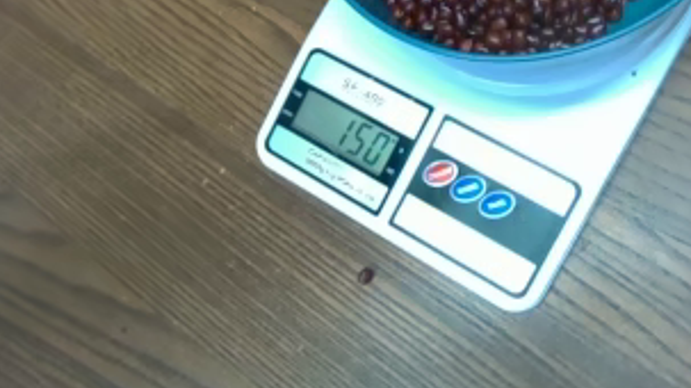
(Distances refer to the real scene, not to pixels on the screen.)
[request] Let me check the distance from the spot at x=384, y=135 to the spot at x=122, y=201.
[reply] 15.4 cm
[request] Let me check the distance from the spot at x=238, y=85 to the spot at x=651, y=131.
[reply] 20.5 cm
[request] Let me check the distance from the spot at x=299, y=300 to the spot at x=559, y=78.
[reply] 16.1 cm
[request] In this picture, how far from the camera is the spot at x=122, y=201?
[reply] 40.1 cm
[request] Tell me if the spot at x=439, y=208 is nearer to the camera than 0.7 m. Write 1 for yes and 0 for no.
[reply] 1
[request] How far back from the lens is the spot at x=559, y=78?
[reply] 29.0 cm
